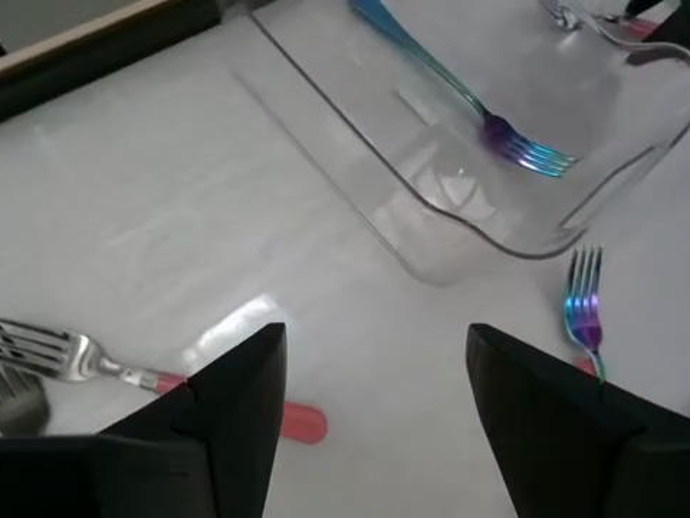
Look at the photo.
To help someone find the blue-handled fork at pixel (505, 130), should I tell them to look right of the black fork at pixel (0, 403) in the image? yes
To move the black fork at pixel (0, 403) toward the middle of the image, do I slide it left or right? right
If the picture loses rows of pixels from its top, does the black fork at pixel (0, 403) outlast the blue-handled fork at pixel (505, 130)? yes
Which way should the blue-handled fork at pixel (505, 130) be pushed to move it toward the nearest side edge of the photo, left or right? right
